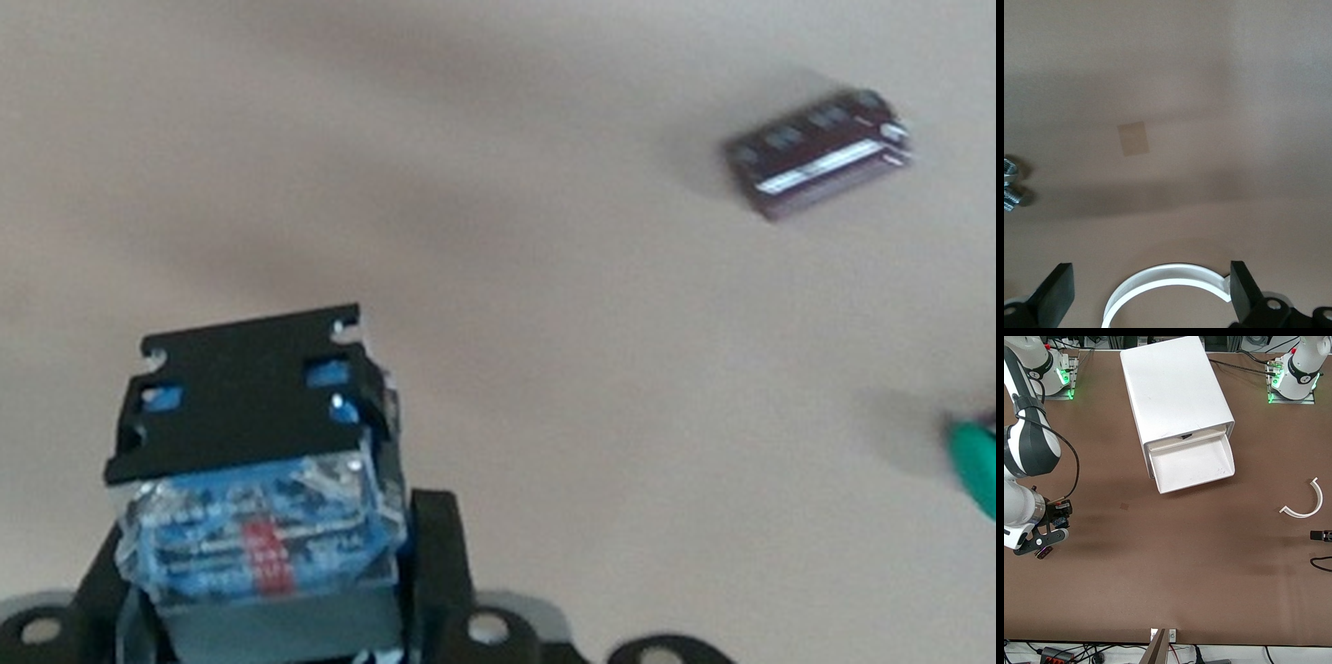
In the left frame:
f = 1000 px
Compute the depth of the small dark block at pixel 819,150 in camera coordinates. Tell me briefly.

Looks like 33.9 cm.

Give me the width of the small dark block at pixel 819,150, please. Tell me briefly.

Approximately 3.3 cm.

